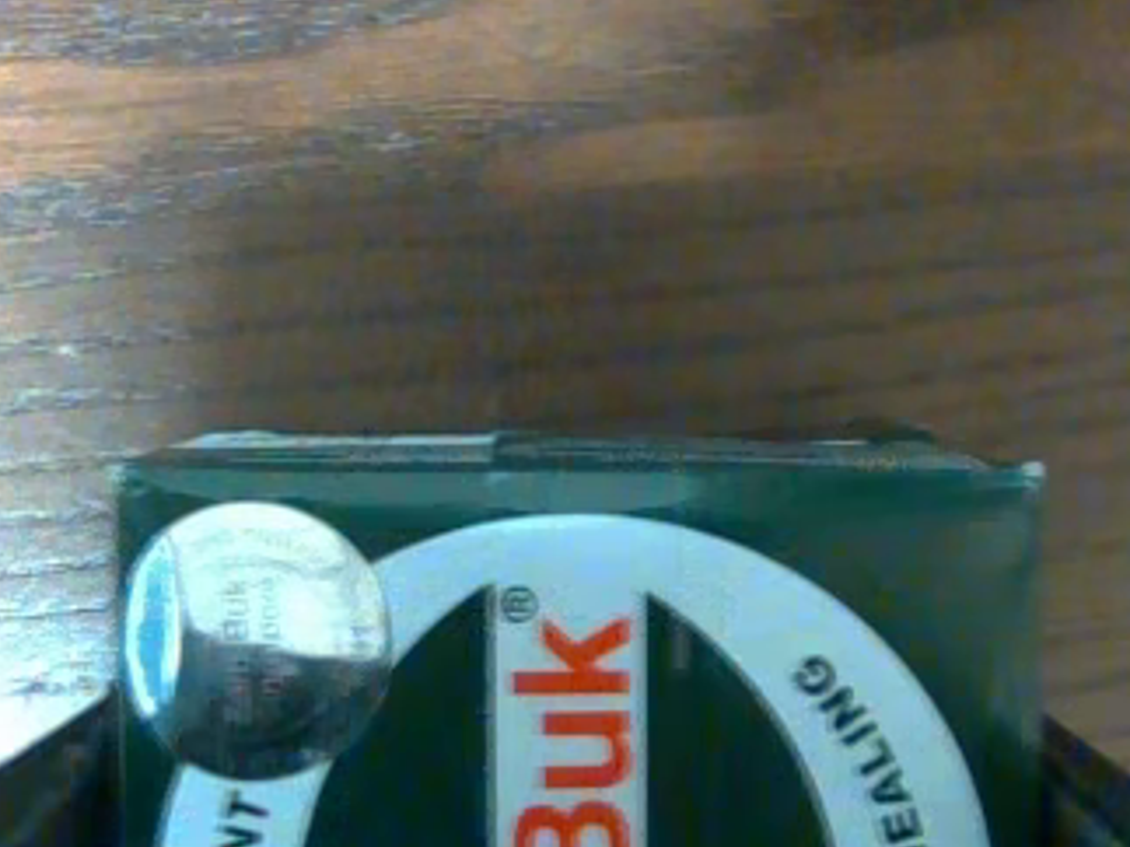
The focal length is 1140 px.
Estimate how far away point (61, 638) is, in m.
0.10
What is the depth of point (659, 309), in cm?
9.8
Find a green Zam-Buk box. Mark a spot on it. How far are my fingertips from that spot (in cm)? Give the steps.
Where the fingertips would meet: at (561, 787), depth ≈ 9.5 cm
Green Zam-Buk box: at (585, 694), depth ≈ 7.3 cm
Forward = object depth − fingertip depth = 7.3 − 9.5 = -2.2 cm
Right of the fingertips ≈ 0.2 cm
Down from the fingertips ≈ -1.4 cm
Distance = √(forward² + right² + down²) = √((-2.2)² + 0.2² + (-1.4)²) = 2.6 cm
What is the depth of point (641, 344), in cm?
9.8
